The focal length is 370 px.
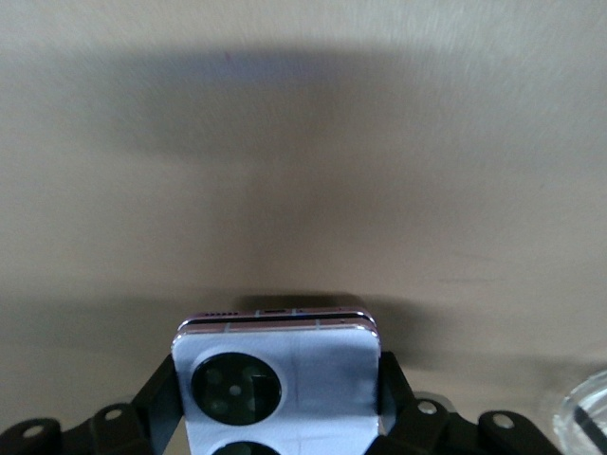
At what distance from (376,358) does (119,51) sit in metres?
0.133

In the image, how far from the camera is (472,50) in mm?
107

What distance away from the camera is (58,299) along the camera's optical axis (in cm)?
16.1

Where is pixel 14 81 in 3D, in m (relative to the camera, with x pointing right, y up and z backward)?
(-0.099, 0.050, -0.124)

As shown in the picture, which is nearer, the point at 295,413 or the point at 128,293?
the point at 295,413

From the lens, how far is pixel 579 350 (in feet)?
0.476

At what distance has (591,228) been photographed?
125 mm

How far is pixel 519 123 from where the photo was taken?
11.4 centimetres

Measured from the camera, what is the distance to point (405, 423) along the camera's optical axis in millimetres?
101

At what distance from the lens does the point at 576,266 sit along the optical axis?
13.1 centimetres

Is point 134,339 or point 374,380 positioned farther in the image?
point 134,339

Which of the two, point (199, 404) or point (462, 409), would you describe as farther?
point (462, 409)

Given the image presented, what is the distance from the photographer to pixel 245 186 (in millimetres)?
131

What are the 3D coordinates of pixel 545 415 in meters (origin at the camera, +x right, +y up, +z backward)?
(0.105, -0.082, -0.160)

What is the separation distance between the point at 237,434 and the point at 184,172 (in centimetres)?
9.8

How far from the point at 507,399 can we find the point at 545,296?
54 mm

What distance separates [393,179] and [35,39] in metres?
0.126

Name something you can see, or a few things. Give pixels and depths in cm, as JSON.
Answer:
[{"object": "phone", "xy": [277, 374], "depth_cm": 12.7}]
